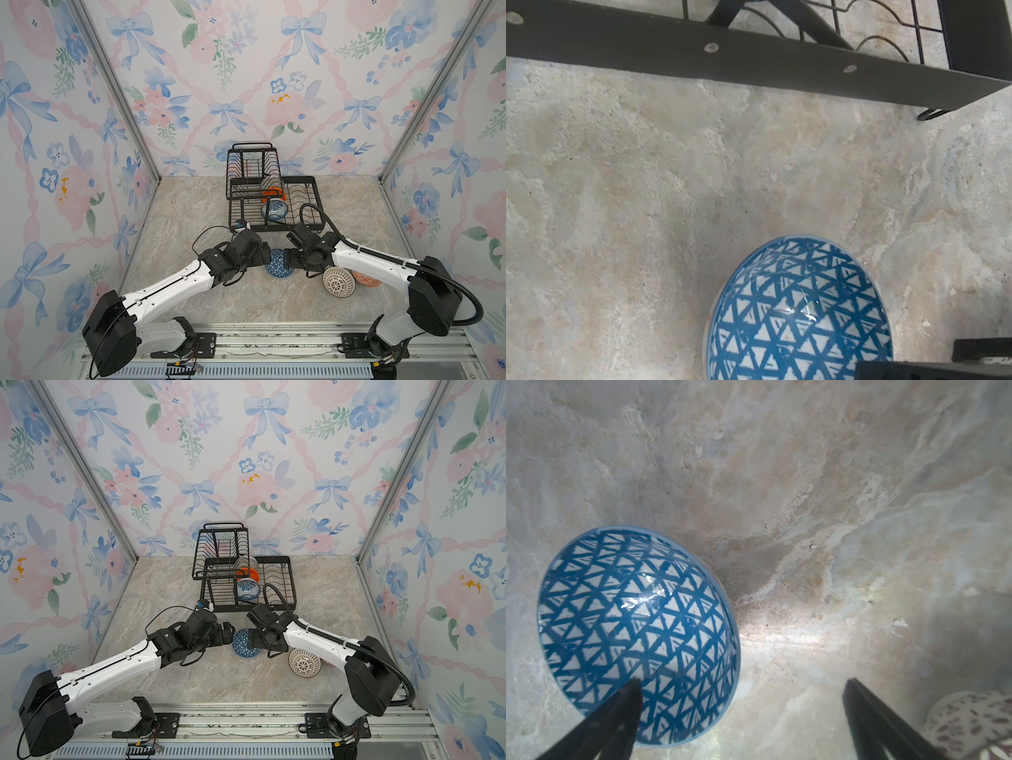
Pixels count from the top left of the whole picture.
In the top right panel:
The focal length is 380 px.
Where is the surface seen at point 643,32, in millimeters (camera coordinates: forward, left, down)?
(187, 58, -73)

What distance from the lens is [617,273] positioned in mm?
215

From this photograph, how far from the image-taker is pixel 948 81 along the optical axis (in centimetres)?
29.5

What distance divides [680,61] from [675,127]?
4.7 cm

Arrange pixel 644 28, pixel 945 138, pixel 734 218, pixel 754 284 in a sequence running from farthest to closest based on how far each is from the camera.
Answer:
pixel 945 138, pixel 734 218, pixel 754 284, pixel 644 28

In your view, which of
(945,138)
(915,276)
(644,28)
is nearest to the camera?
(644,28)

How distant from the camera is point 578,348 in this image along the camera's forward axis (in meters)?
0.198

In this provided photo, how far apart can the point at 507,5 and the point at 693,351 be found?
0.634ft

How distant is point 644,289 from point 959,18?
0.340m

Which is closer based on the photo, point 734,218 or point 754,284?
point 754,284

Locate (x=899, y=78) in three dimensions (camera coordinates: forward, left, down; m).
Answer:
(0.276, -0.093, -0.071)

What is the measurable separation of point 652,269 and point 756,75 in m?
0.131

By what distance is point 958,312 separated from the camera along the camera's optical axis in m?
0.348

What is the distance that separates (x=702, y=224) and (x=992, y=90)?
244mm

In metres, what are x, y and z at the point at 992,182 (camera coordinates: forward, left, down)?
(0.409, -0.227, -0.006)

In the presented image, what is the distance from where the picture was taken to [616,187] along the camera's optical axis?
0.225m

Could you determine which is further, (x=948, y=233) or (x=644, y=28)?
(x=948, y=233)

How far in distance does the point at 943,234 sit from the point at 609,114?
29.6 centimetres

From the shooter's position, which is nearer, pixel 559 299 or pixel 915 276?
pixel 559 299

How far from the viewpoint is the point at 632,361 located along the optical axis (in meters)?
0.210

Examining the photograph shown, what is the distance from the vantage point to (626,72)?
24.3cm

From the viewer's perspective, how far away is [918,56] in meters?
0.366

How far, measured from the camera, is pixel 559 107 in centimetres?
21.8
